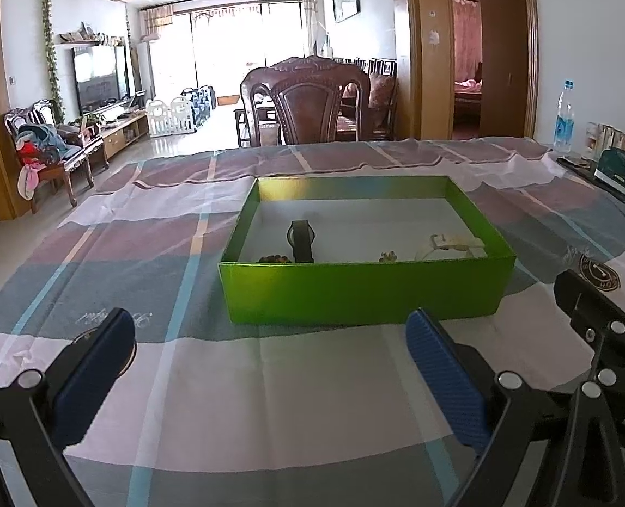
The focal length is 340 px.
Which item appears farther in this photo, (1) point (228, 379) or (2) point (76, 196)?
(2) point (76, 196)

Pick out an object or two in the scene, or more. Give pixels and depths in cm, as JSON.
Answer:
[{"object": "green box", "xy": [364, 296], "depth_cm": 29.3}, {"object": "checked cloth", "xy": [170, 391], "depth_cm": 24.4}]

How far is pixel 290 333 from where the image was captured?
309 millimetres

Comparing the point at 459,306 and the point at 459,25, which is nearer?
the point at 459,306

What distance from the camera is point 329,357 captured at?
285 millimetres

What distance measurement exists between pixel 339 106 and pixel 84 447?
1.137m

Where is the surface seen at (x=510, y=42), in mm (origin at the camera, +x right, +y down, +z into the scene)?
(1908, -1816, 2210)

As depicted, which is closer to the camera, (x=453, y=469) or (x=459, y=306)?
(x=453, y=469)

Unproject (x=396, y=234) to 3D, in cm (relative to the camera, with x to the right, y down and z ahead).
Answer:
(11.5, -2.4, 44.4)

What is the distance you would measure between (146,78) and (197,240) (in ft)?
18.959

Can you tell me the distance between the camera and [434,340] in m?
0.098

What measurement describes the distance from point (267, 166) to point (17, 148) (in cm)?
276.1

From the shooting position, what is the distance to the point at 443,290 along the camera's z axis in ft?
0.954

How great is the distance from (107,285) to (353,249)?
0.313 meters

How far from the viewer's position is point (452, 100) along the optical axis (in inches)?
84.00

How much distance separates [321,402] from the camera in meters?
0.246

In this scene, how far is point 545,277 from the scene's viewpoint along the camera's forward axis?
352 mm

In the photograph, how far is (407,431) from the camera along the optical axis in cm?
21.9
